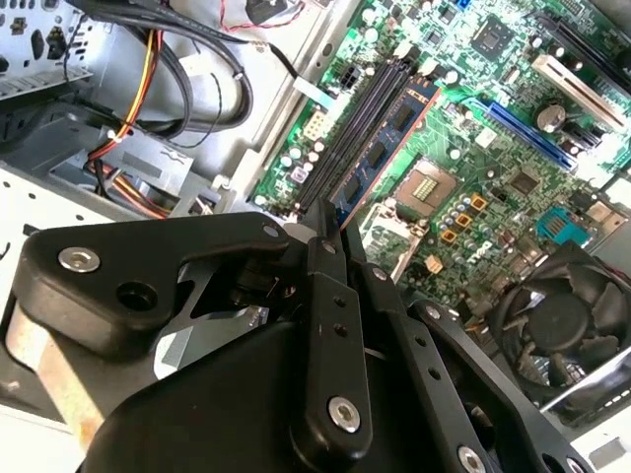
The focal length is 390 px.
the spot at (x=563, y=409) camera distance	250 mm
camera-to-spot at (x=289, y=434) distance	62 mm
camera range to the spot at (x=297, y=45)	279 mm
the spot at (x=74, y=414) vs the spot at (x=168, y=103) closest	the spot at (x=74, y=414)
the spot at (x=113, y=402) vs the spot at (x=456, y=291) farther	the spot at (x=456, y=291)
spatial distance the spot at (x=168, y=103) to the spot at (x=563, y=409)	348 mm
